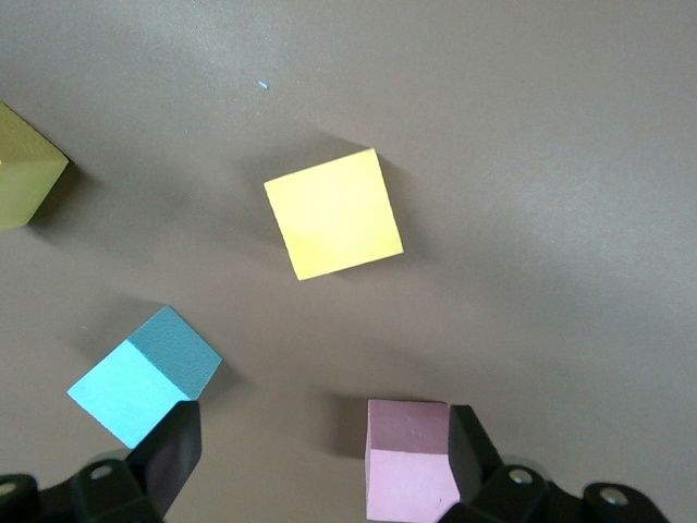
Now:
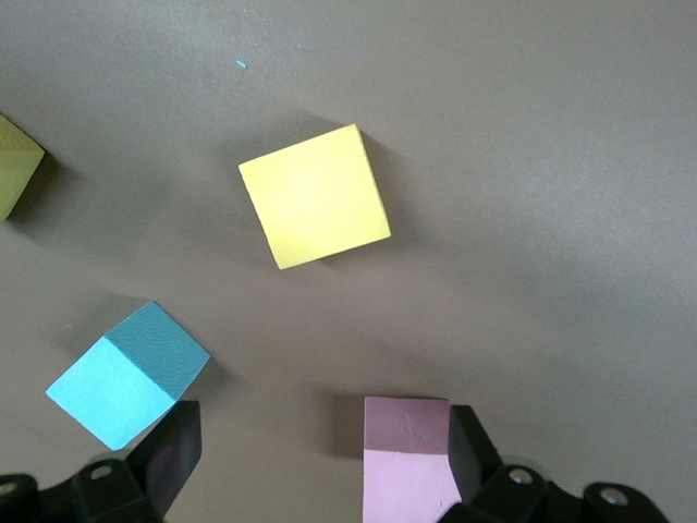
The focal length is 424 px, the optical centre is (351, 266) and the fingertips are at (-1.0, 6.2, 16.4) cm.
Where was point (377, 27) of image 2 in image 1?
[392, 56]
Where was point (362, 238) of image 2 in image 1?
[376, 253]
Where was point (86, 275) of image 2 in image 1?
[104, 279]
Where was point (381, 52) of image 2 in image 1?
[395, 79]
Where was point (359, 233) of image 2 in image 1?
[374, 249]
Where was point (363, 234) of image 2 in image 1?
[377, 250]
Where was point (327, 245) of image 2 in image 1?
[344, 259]
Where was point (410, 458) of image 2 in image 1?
[413, 457]
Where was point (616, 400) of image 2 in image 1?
[605, 404]
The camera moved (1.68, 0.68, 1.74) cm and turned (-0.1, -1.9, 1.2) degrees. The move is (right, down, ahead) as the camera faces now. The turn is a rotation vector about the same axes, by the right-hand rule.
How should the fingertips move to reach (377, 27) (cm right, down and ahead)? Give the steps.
In image 1: (392, 56)
Lens distortion: small
With the camera's turn undone = (392, 56) rotated by (0.1, 1.9, -1.2) degrees = (402, 53)
Shift in y = 53 − 27 = 26 px
Pixels from centre = 53 − 266 = -213 px
Depth = (focal length × move down − pixels from centre × move ahead) ÷ shift = (424 × 0.68 − (-213) × 1.74) ÷ 26 = (288.32 − (-370.62)) ÷ 26 = 658.94 ÷ 26 = 25.3 cm
Right of the camera = (x − centre x) × depth ÷ focal length = (377 − 351) × 25.3 ÷ 424 = 1.6 cm
Down from the camera = (y − centre y) × depth ÷ focal length = (27 − 266) × 25.3 ÷ 424 = -14.3 cm
Offset = (right, down, depth) − fingertips = (1.6, -14.3, 25.3) − (-1.0, 6.2, 16.4) = (2.6, -20.5, 8.9) cm
Would the fingertips close on that exact spot? no
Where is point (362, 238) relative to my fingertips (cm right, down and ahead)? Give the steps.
In image 1: (376, 253)
Lens distortion: small
With the camera's turn undone = (376, 253) rotated by (0.1, 1.9, -1.2) degrees = (390, 252)
Shift in x = 390 − 362 = 28 px
Pixels from centre = 390 − 351 = 39 px
Depth = (focal length × move right − pixels from centre × move ahead) ÷ shift = (424 × 1.68 − 39 × 1.74) ÷ 28 = (712.32 − 67.86) ÷ 28 = 644.46 ÷ 28 = 23.0 cm
Right of the camera = (x − centre x) × depth ÷ focal length = (362 − 351) × 23.0 ÷ 424 = 0.6 cm
Down from the camera = (y − centre y) × depth ÷ focal length = (238 − 266) × 23.0 ÷ 424 = -1.5 cm
Offset = (right, down, depth) − fingertips = (0.6, -1.5, 23.0) − (-1.0, 6.2, 16.4) = (1.6, -7.7, 6.6) cm
Would the fingertips close on that exact spot? no
